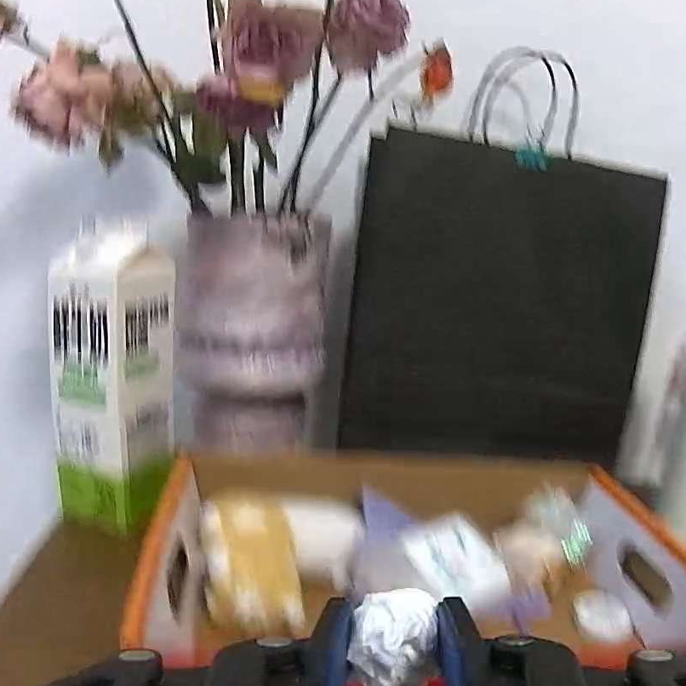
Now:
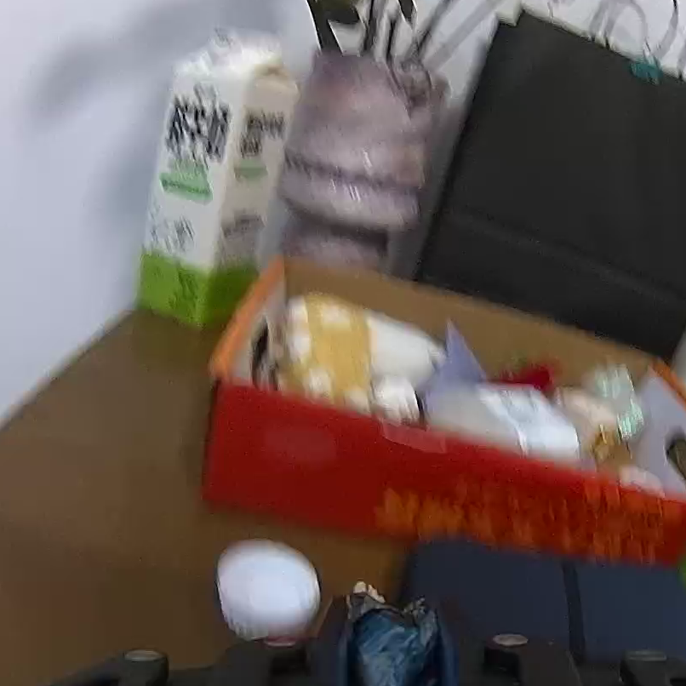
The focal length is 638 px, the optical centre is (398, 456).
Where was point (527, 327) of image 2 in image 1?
[455, 469]
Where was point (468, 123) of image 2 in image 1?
[359, 257]
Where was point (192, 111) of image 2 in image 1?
[71, 313]
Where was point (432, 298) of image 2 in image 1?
[348, 464]
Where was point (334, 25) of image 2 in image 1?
[201, 187]
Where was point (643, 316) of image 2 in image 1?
[576, 417]
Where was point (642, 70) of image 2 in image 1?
[527, 159]
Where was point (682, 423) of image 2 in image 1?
[632, 535]
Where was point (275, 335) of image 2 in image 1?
[194, 547]
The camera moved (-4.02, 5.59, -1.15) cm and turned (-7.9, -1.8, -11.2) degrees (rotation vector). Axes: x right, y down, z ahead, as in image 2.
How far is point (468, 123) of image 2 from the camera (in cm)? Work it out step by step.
Match in image 1: (359, 257)
Lens distortion: too large to triangulate
Depth by eye: about 49.7 cm
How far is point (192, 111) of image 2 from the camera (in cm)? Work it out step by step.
Match in image 1: (71, 313)
Lens distortion: too large to triangulate
Depth by eye: about 40.3 cm
